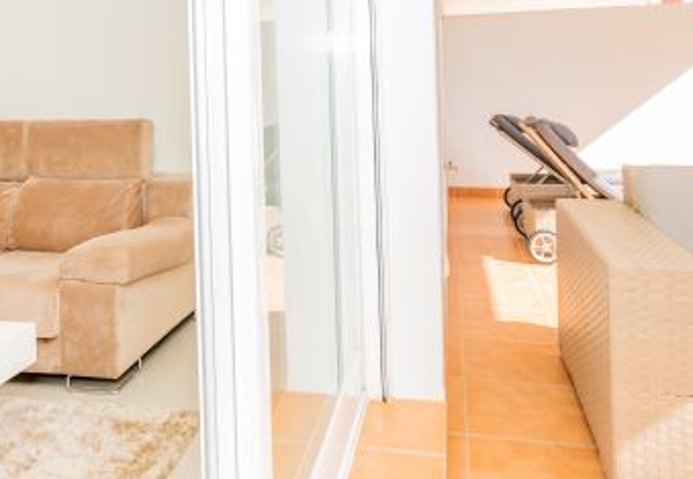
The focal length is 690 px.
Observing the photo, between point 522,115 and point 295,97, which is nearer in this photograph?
point 295,97

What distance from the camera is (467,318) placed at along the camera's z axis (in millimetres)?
3312

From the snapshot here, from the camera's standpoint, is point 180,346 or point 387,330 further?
point 180,346

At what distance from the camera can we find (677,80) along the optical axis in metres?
7.13

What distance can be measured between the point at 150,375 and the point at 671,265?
1985 mm

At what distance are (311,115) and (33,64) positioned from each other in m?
2.84

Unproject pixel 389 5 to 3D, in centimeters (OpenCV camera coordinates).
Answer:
(13, -71, 202)

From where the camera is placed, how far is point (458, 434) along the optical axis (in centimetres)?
218

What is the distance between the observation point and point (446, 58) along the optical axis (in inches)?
288

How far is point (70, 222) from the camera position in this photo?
10.3ft

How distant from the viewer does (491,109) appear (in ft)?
24.3

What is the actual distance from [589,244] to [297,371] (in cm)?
105

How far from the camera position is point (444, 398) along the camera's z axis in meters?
2.18

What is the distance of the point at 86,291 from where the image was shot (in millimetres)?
2586

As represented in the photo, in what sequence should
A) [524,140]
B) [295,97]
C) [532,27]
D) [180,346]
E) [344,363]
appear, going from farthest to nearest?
[532,27] → [524,140] → [180,346] → [344,363] → [295,97]

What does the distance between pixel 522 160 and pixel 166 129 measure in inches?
191

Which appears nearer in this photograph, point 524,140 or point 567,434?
point 567,434

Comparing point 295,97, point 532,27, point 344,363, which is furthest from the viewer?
point 532,27

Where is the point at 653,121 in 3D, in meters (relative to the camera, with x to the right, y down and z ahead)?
(3.21, -1.25, 7.25)

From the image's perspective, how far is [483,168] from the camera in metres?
7.54

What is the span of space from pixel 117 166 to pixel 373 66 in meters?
1.73

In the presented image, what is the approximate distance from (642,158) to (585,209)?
546cm

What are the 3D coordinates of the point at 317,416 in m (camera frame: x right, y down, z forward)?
(-0.06, 0.38, 1.56)
